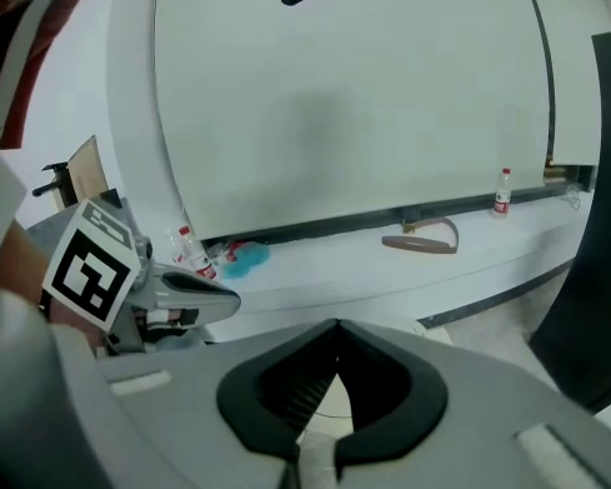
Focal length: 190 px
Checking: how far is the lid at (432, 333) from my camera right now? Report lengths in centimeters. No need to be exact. Approx. 31cm
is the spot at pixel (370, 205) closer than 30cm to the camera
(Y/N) N
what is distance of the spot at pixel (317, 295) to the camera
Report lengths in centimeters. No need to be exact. Approx. 59cm
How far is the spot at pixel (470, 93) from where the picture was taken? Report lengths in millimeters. Approx. 385mm
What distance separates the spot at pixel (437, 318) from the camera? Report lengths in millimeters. Approx. 637mm
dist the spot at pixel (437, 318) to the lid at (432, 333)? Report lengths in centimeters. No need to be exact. Approx. 45cm
